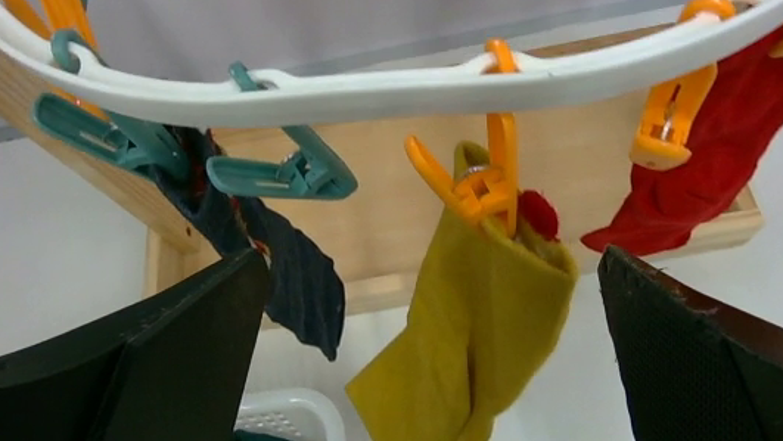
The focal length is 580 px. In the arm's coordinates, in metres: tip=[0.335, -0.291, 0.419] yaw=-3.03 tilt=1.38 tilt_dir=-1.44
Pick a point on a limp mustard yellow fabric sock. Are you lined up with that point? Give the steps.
Limp mustard yellow fabric sock: pixel (410, 394)
Going straight down, the gripper lands at: (452, 358)
Gap right in the picture ≈ -0.022 m
Gap up in the picture ≈ -0.009 m
Picture right, in the arm's axes = (cos(yaw), sin(yaw)) = (cos(-3.03), sin(-3.03)) = (-0.994, -0.111)
Picture up, in the arm's axes = (-sin(yaw), cos(yaw)) = (0.111, -0.994)
Move = gap right * picture right + gap up * picture up = -0.022 * (-0.994, -0.111) + (-0.009) * (0.111, -0.994) = (0.021, 0.011) m
New position = tip + move = (0.335, -0.291) + (0.021, 0.011) = (0.356, -0.280) m
Length of the move = sqrt(0.021^2 + 0.011^2) = 0.024 m
Lined up (within 0.02 m)? 0.024 >= 0.02, so no
